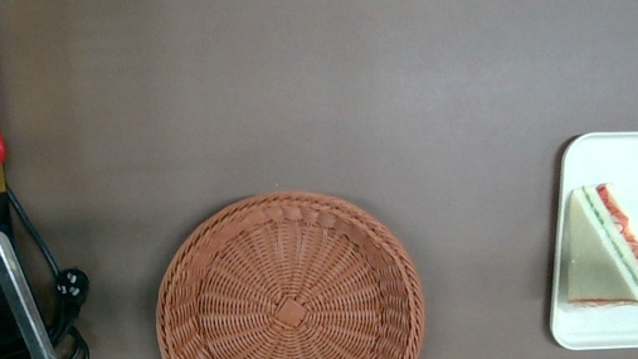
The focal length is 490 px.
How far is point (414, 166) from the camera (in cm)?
56.5
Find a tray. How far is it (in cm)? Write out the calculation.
Pixel: (631, 166)
Opposite edges: (621, 132), (621, 348)
Apparent span = 348 − 132 = 216 px
Real span ≈ 26.8 cm
Depth = focal length × real span / apparent span = 490 × 26.8 / 216 = 60.8 cm
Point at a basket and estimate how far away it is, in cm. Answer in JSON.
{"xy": [288, 313], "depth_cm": 57.2}
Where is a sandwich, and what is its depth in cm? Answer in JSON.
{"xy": [613, 248], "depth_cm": 52.6}
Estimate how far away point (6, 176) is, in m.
0.549
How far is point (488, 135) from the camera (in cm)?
56.2
